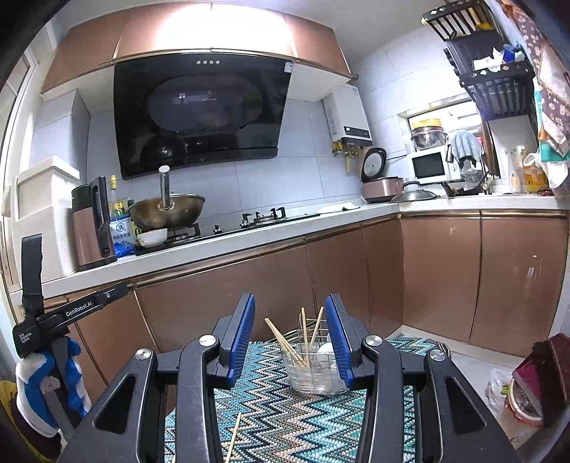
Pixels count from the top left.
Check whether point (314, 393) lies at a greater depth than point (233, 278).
no
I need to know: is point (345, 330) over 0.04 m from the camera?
yes
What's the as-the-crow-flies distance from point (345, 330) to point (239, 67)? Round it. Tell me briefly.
About 1.11 m.
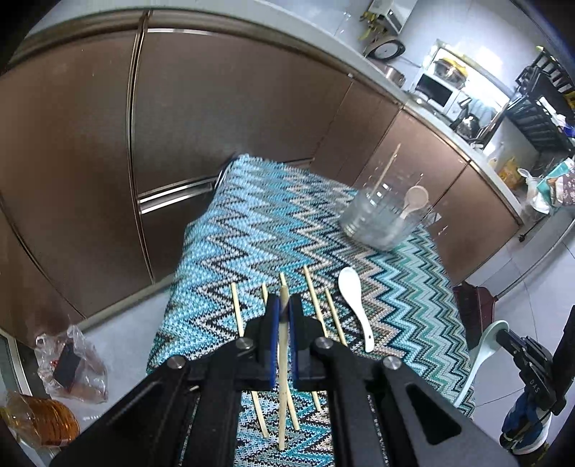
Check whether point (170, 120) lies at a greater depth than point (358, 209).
no
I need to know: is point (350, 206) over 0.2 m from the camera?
yes
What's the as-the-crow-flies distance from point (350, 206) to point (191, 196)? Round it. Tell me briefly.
About 0.33 m.
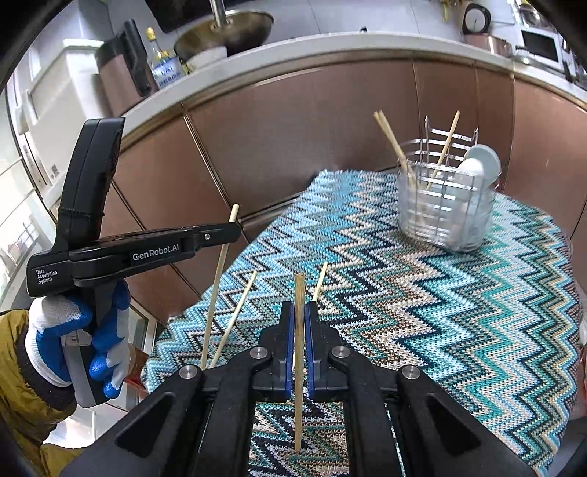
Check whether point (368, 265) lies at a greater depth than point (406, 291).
yes
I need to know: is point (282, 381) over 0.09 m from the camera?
no
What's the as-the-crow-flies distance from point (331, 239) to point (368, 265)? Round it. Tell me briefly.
About 0.09 m.
